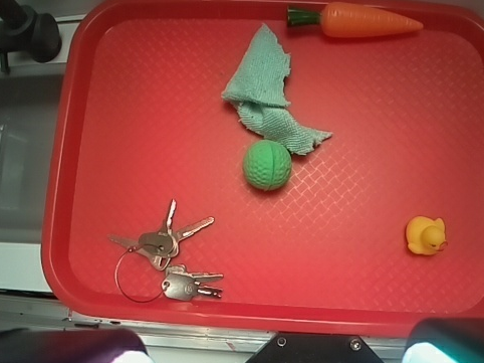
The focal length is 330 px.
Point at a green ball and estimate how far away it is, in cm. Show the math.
Location: (268, 165)
Opposite edges: (267, 140), (267, 190)
Apparent span = 190 − 140 = 50 px
True span ≈ 4.3 cm
Distance = focal length × true span / apparent span = 330 × 4.3 / 50 = 28.4 cm
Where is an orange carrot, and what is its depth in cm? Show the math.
Location: (364, 21)
Opposite edges: (288, 16), (422, 25)
Apparent span = √((422 − 288)² + (25 − 16)²) = 134 px
True span ≈ 13.1 cm
Distance = focal length × true span / apparent span = 330 × 13.1 / 134 = 32.3 cm
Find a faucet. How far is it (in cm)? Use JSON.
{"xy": [12, 25], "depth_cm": 29.0}
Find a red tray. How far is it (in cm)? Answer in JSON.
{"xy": [384, 135], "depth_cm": 30.9}
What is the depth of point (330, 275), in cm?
29.7
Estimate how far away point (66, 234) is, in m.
0.301
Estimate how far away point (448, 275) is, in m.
0.296
